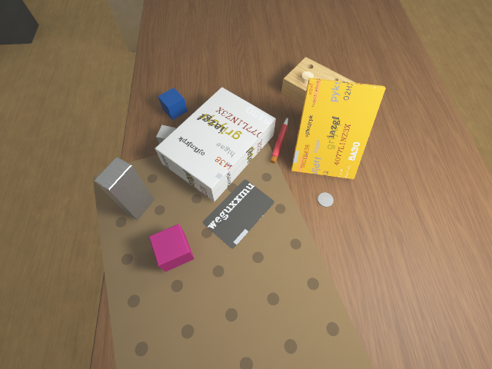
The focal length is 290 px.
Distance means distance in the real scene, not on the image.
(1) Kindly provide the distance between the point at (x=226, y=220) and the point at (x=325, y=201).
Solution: 13.6cm
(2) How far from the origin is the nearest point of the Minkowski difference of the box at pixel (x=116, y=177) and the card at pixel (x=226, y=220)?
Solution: 7.4cm
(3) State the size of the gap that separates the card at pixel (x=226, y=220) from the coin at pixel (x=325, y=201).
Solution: 5.9cm
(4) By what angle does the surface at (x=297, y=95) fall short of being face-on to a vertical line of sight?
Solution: 90°
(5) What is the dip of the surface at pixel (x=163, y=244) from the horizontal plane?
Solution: 0°
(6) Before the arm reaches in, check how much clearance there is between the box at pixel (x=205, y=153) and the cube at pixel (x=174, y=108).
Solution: 3.8cm
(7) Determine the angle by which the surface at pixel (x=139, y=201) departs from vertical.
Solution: 0°
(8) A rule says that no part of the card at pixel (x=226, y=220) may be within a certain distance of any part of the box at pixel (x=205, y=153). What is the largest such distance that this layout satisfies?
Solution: 0.8cm
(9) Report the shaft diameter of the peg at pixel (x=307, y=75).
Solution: 1.8cm
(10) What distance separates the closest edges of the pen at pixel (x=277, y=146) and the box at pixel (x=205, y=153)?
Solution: 0.8cm
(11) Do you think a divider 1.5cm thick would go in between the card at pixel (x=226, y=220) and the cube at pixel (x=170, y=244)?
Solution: Yes
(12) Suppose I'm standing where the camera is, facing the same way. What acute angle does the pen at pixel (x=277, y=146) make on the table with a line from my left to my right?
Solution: 72°
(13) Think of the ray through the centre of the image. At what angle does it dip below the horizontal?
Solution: 63°
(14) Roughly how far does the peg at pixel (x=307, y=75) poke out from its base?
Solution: 0.9cm
